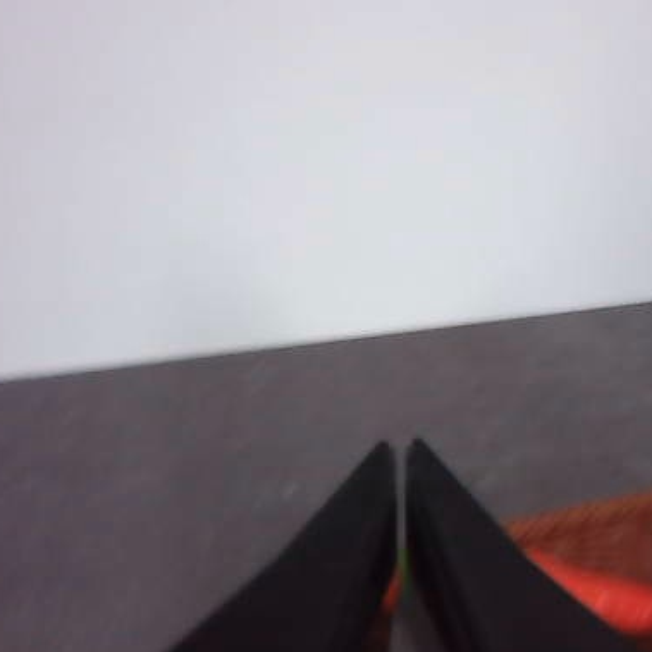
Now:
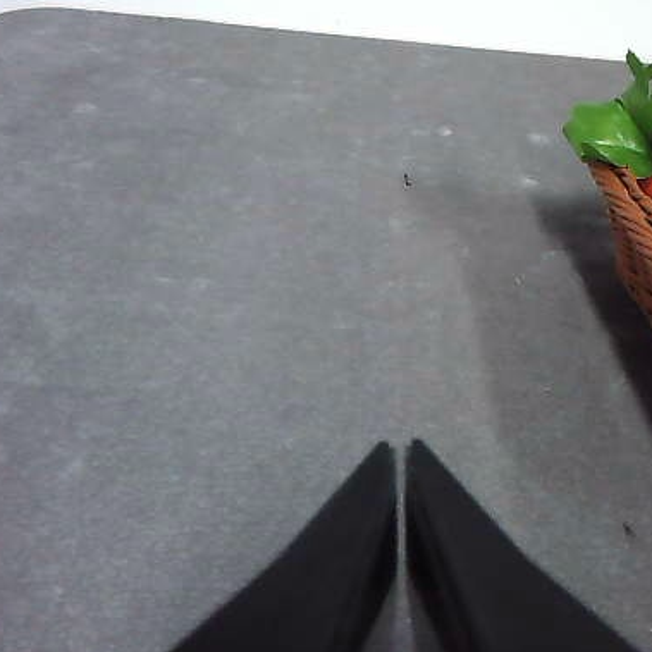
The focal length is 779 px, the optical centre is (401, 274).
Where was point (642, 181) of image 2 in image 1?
hidden
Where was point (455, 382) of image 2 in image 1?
out of view
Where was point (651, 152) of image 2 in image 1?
hidden
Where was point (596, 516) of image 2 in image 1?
out of view
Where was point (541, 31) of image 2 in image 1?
[360, 321]
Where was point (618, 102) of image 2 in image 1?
hidden
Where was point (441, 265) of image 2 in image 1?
out of view
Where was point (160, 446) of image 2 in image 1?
out of view
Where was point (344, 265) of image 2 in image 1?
out of view
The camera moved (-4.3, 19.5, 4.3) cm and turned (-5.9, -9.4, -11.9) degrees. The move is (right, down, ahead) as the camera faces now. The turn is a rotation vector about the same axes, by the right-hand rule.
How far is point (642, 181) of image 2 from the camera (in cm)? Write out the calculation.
Match in image 1: hidden, so can't triangulate
Depth ≈ 37.1 cm
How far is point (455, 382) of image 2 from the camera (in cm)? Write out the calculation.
Match in image 1: out of view, so can't triangulate
Depth ≈ 32.5 cm
